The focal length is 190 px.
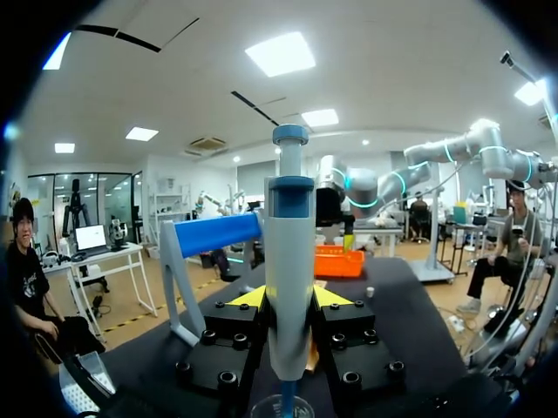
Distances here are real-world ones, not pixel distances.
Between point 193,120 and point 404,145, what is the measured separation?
5.130 m

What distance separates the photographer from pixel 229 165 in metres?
5.971

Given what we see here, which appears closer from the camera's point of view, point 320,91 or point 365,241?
point 320,91

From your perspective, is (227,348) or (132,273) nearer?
(227,348)

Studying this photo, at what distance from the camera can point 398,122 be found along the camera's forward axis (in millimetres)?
2943

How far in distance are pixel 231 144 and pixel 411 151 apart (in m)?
4.455

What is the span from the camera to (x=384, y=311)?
1.329ft

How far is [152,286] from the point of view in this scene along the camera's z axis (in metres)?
2.028

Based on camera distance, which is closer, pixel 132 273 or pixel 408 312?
pixel 408 312

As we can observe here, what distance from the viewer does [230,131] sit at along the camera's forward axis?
3446 mm

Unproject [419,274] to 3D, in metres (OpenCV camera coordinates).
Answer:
(1.711, 0.737, 1.885)

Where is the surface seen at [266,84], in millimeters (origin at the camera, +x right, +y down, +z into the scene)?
(-284, -1749, 1938)

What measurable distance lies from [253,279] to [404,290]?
0.561m

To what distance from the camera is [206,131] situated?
322.7cm

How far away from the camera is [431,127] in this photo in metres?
2.808

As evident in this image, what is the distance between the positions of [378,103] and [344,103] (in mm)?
584

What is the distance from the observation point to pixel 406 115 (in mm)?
2549

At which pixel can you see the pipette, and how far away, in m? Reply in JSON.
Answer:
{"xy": [288, 262], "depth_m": 0.085}
